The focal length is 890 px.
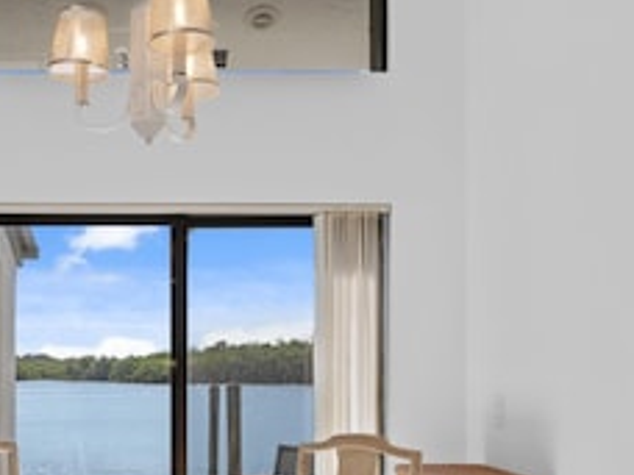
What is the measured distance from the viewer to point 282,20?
4187 mm

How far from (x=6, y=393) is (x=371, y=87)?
215 cm

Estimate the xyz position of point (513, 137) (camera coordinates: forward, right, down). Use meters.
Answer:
(3.69, 0.72, -0.36)

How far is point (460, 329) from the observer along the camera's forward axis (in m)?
4.10

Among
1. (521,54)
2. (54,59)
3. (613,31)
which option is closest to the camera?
(54,59)

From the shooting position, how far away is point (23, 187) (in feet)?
12.5

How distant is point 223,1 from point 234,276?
124 cm

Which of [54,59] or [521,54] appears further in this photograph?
[521,54]

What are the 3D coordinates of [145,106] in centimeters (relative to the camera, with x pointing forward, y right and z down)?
(225, -44, -32)

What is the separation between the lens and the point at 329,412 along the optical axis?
4.03 m

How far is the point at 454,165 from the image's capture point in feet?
13.7

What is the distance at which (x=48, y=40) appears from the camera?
13.0 feet

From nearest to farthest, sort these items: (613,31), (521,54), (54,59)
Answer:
(54,59) → (613,31) → (521,54)

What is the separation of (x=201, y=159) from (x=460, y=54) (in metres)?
1.23

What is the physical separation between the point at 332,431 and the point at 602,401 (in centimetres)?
140

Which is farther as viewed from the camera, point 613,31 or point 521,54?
point 521,54

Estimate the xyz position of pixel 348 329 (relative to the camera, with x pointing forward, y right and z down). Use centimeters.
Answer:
(411, 13, 43)

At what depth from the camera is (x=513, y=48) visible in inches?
147

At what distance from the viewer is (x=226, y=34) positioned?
4134 millimetres

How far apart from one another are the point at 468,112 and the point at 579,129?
1081mm

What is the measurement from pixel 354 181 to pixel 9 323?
1.70 m

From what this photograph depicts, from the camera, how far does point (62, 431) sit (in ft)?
13.0
